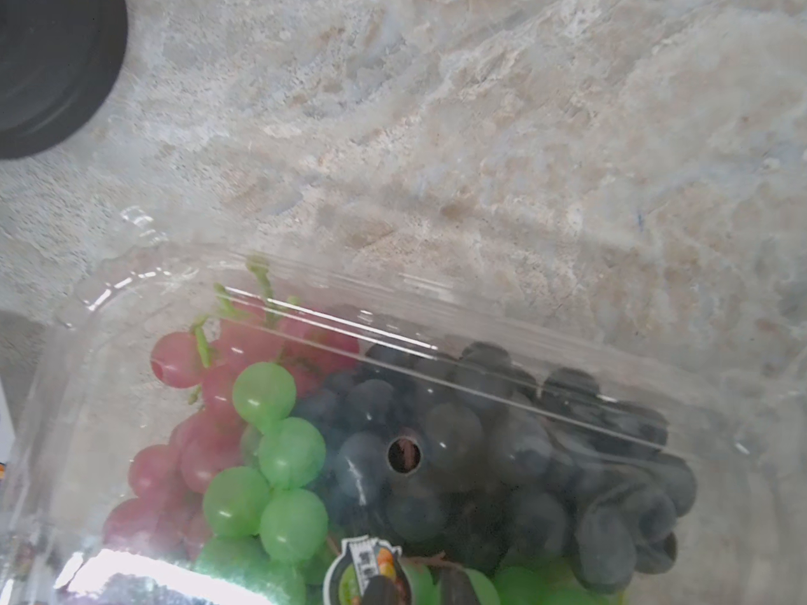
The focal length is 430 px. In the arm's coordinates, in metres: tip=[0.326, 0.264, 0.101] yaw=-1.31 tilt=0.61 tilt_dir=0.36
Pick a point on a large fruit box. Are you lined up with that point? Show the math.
Large fruit box: pixel (483, 406)
Spot straight below the gripper: (423, 559)
Error right in the picture ~ 0.018 m
Error up in the picture ~ 0.039 m
Picture right, in the arm's axes = (cos(yaw), sin(yaw)) = (cos(-1.31), sin(-1.31)) = (0.258, -0.966)
Picture up, in the arm's axes = (-sin(yaw), cos(yaw)) = (0.966, 0.258)
Move = error right * picture right + error up * picture up = 0.018 * (0.258, -0.966) + 0.039 * (0.966, 0.258) = (0.042, -0.007) m
Goal = tip + move = (0.326, 0.264) + (0.042, -0.007) = (0.368, 0.257) m
Length of the move = sqrt(0.042**2 + (-0.007)**2) = 0.043 m
Lined up (within 0.02 m)? 0.043 >= 0.02, so no
